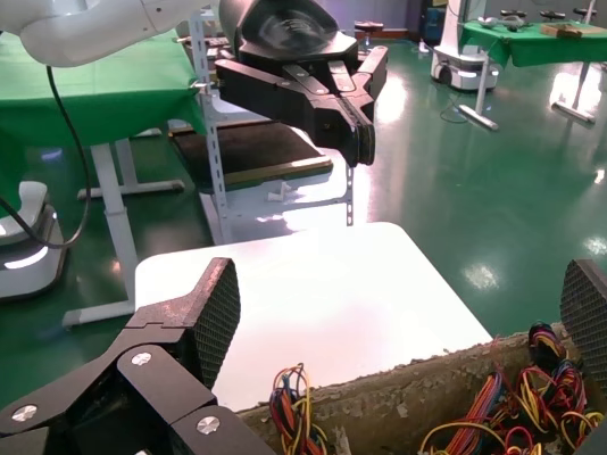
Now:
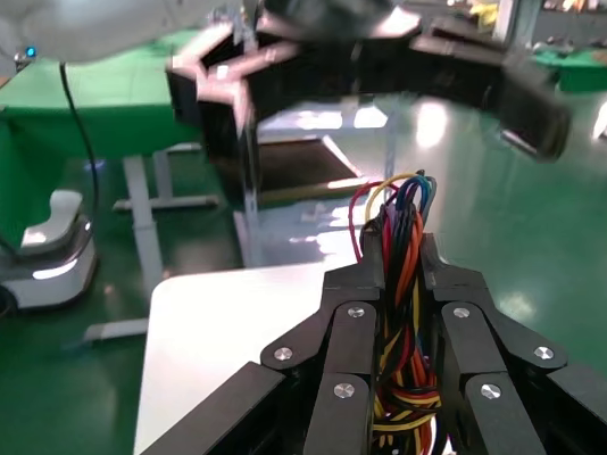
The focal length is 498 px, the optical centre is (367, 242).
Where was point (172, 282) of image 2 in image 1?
[152, 260]
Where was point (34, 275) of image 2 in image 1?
[6, 266]
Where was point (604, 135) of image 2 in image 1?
[556, 105]
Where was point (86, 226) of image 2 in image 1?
[54, 216]
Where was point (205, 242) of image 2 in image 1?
[174, 226]
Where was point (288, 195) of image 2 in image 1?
[254, 175]
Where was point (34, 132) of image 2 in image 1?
[1, 124]
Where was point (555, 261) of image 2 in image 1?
[511, 227]
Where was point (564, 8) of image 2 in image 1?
out of view
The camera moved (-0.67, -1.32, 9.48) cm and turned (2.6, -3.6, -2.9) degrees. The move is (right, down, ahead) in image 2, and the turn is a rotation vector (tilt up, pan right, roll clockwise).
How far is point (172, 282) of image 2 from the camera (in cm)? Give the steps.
Same point in image 1: (152, 260)
Lens distortion: small
Corrected for the turn = (152, 260) rotated by (-2.6, 3.6, 2.9) degrees = (187, 272)
Shift in x = 187 - 172 = 15 px
Pixels from centre = 187 - 367 = -180 px
Depth = (focal length * move right - pixels from centre * move ahead) / shift = (498 * (-0.67) - (-180) * 9.48) / 15 = (-333.66 - (-1706.4)) / 15 = 1372.74 / 15 = 91.5 cm
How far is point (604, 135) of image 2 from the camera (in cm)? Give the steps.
Same point in image 1: (556, 105)
Lens distortion: small
Corrected for the turn = (556, 105) rotated by (-2.6, 3.6, 2.9) degrees = (597, 136)
Shift in x = 597 - 604 = -7 px, too small to triangulate
Depth by eye ≈ 394.5 cm
